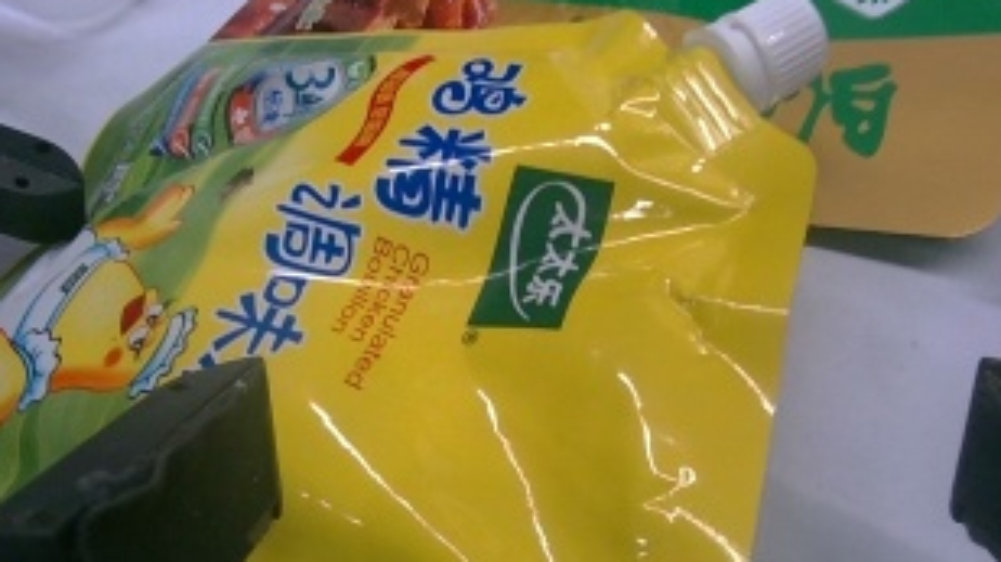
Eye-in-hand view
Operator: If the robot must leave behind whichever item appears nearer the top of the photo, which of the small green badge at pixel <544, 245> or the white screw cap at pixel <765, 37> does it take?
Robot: the small green badge
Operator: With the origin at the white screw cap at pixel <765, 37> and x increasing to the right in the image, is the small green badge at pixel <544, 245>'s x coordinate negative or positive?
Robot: negative
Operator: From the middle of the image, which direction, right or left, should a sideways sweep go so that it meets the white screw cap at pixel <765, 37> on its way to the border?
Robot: right
